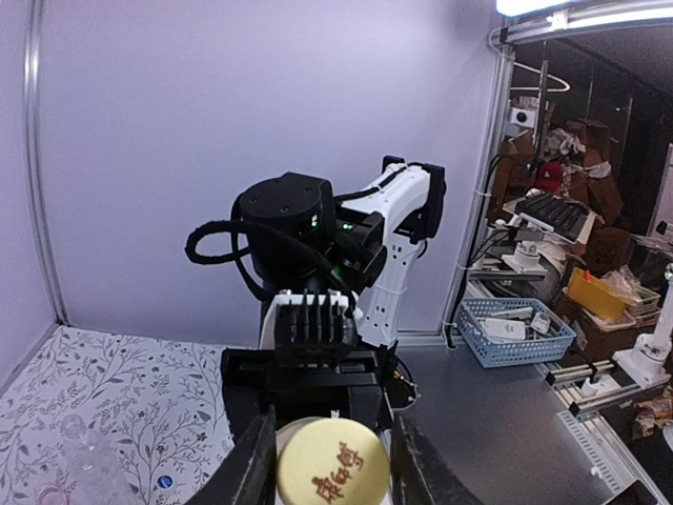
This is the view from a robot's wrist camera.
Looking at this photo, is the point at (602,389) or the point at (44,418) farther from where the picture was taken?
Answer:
the point at (602,389)
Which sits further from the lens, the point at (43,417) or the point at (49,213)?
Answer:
the point at (49,213)
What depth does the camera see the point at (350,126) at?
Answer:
roughly 27.0 inches
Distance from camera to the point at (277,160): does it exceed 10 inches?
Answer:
yes
